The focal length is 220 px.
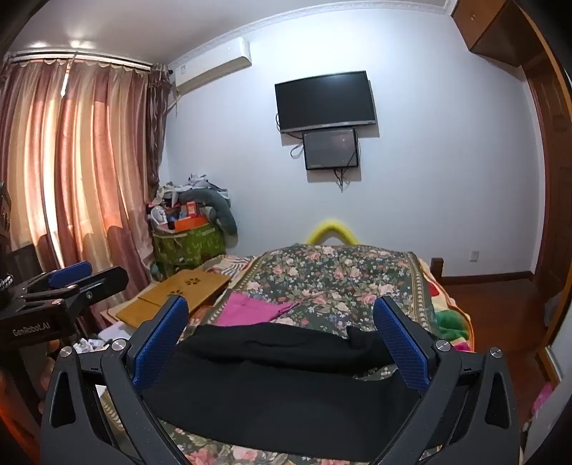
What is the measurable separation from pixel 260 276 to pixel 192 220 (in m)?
1.042

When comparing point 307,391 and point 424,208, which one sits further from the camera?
point 424,208

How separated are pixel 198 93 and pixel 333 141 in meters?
1.467

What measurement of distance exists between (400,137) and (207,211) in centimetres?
167.1

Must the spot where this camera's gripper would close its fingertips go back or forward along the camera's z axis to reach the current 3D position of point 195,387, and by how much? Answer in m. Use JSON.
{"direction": "forward", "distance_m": 0.186}

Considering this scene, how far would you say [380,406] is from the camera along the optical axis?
0.253 meters

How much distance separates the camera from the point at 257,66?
152.0cm

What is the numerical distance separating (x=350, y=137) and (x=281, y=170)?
613 millimetres

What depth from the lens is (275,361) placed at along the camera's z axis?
0.371m

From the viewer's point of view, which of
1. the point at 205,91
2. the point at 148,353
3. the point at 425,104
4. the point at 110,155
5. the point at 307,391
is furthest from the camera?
the point at 205,91

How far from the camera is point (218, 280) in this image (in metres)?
1.039

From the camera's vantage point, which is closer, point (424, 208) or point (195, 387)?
point (195, 387)

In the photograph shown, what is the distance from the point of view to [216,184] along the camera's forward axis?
1.977 metres

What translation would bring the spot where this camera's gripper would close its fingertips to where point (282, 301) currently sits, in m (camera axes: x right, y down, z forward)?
(0.011, 0.204, 0.669)

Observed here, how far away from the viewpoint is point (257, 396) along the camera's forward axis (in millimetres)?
290

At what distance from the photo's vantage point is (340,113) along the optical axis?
53.93 inches

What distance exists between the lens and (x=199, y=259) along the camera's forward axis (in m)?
1.713

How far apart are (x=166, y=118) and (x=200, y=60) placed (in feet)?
2.520

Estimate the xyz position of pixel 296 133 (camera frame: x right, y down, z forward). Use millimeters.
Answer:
(135, -811, 1597)

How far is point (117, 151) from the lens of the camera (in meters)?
1.477

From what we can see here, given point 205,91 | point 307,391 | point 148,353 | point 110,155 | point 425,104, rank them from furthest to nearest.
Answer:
point 205,91 > point 110,155 > point 425,104 > point 307,391 > point 148,353

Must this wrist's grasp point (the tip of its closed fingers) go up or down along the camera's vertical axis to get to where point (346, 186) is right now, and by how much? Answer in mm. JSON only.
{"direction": "up", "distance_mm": 418}

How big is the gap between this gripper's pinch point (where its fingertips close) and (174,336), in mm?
65

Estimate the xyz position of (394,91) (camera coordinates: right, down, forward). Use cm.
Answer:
(86.7, -108.9, 122.6)

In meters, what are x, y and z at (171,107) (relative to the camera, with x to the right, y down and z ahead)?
(-1.189, -1.431, 1.921)

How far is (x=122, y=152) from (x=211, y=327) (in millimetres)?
1871
